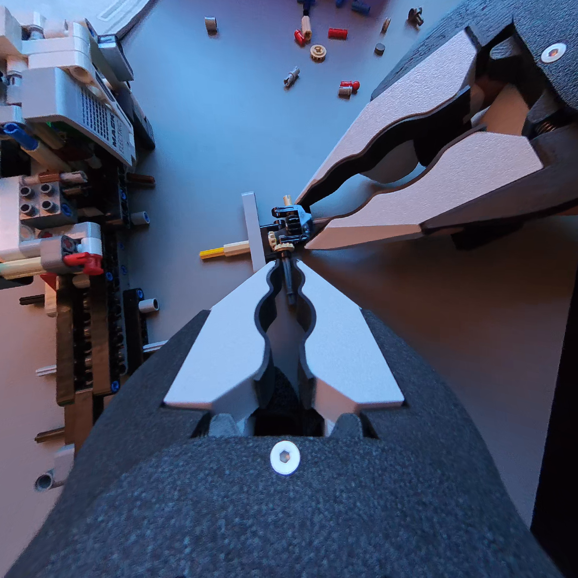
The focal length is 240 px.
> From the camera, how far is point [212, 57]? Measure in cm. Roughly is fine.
Around 19 cm
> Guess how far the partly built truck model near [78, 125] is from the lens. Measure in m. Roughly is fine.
Around 0.10 m
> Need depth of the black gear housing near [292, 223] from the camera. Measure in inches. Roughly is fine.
Around 6 in
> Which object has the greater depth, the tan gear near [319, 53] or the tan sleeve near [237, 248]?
The tan gear
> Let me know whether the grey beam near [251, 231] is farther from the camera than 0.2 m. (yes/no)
No
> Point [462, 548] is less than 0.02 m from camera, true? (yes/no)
No
